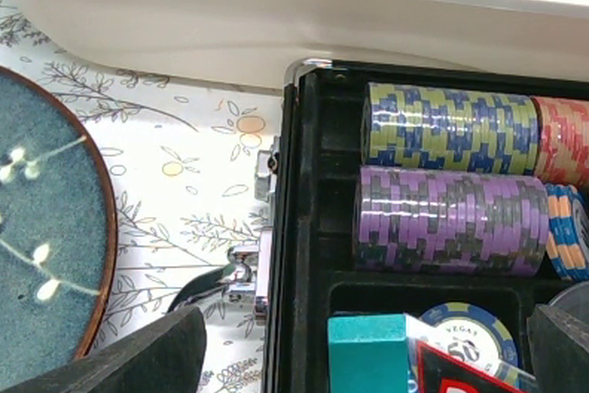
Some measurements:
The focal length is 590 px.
Q1. Horizontal alignment with the blue plate at x=5, y=210 requires moving which way, left or right?
A1. left

Q2. What forward distance along the gripper's pointing direction separates the fingertips from the blue plate at x=5, y=210? Answer in m.
A2. 0.066 m

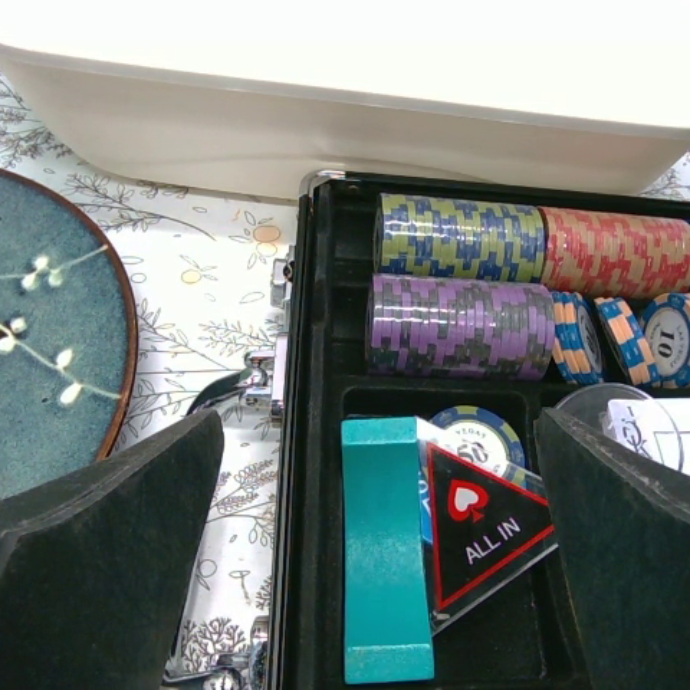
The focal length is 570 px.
Q3. Horizontal alignment with the blue plate at x=29, y=315 requires moving which way, left or right?
A3. left

Q4. What forward distance along the gripper's pointing direction separates the fingertips from the blue plate at x=29, y=315? Answer in m.
A4. 0.067 m

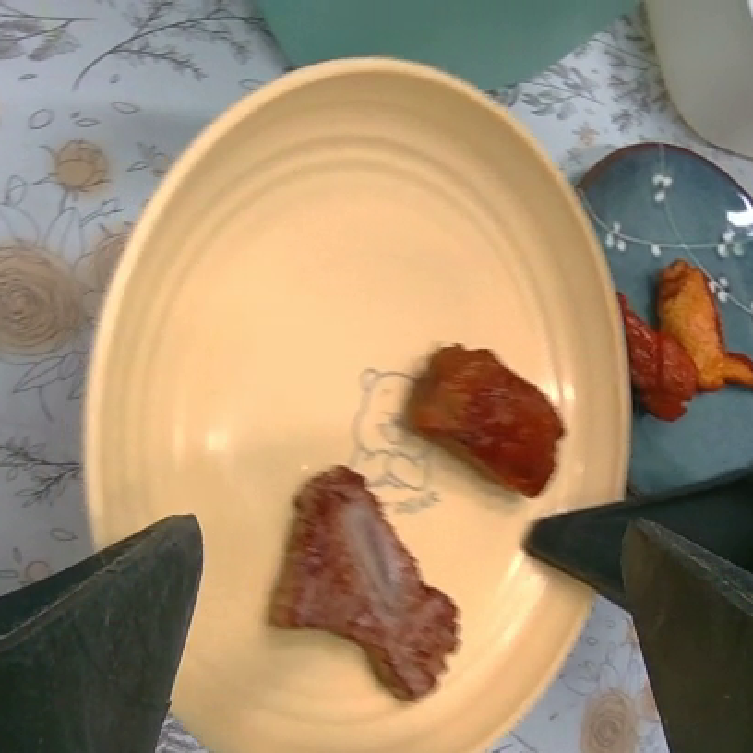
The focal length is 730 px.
Q5. Horizontal alignment with the plate at x=366, y=220 requires moving which way, left or right?
A5. left

Q6. What forward distance along the gripper's pointing direction separates the fingertips from the plate at x=366, y=220? Answer in m.
A6. 0.108 m

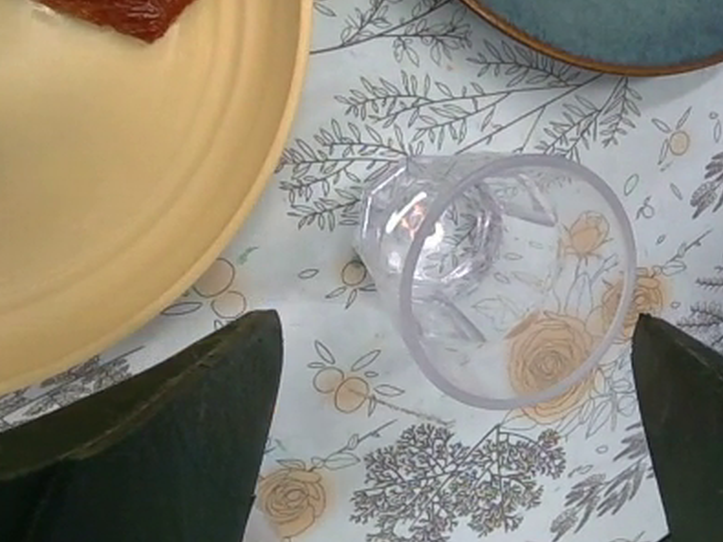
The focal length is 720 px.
Q7. Horizontal alignment with the yellow plate at x=118, y=156 requires moving which way, left or right?
A7. left

Q8. What forward distance along the gripper's pointing direction separates the fingertips from the yellow plate at x=118, y=156? Answer in m.
A8. 0.056 m

